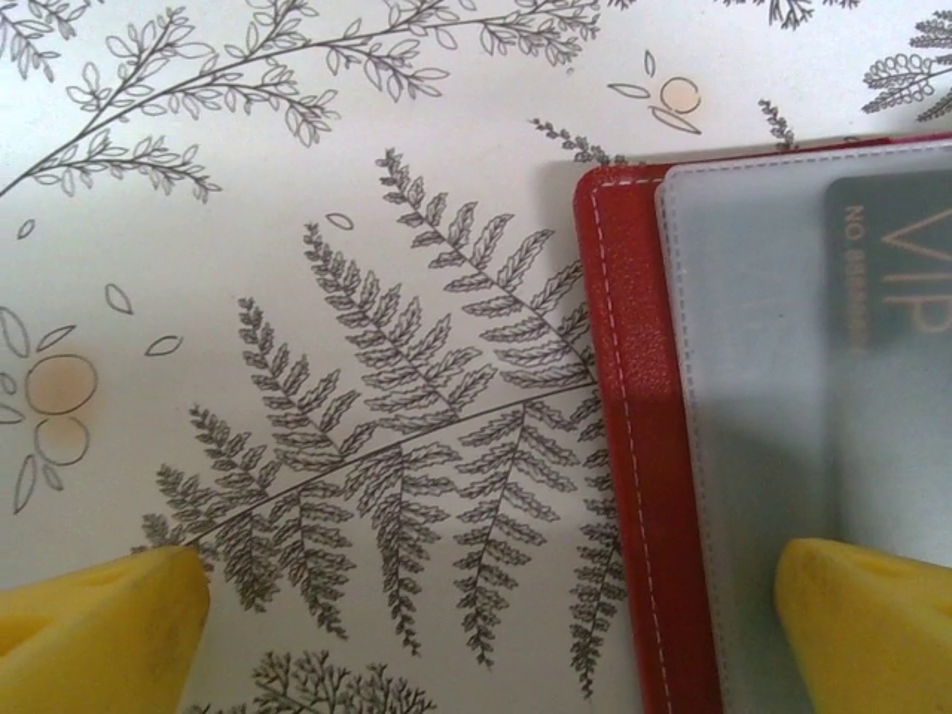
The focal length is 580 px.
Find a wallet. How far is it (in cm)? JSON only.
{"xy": [768, 293], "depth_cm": 9.6}
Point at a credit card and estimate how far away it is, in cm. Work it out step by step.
Location: (887, 222)
Endpoints: (886, 175), (896, 340)
Apparent size = √((896 − 886)² + (340 − 175)²) = 165 px
Physical size ≈ 2.8 cm
Depth = focal length × physical size ÷ apparent size = 580 × 2.8 ÷ 165 = 9.8 cm
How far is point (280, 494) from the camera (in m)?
0.102
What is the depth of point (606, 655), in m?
0.099
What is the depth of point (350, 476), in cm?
10.2
